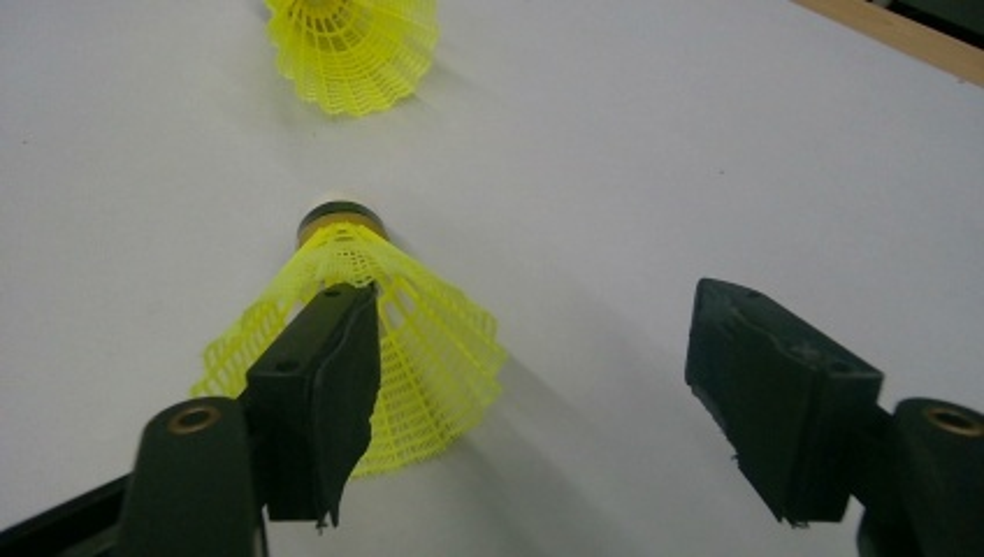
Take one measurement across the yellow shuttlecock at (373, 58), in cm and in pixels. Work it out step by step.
Physical span ≈ 5.9 cm
Edge pixels: (279, 58), (430, 58)
Span in pixels = 430 - 279 = 151 px
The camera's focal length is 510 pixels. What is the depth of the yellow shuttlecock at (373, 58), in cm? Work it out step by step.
Distance from the camera = focal length * physical span / span in pixels = 510 * 5.9 / 151 = 19.9 cm
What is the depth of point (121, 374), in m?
0.139
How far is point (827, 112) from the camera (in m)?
0.240
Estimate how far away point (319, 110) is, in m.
0.208
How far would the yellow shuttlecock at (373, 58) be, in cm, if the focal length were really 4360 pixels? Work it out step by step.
Distance from the camera = focal length * physical span / span in pixels = 4360 * 5.9 / 151 = 170.4 cm
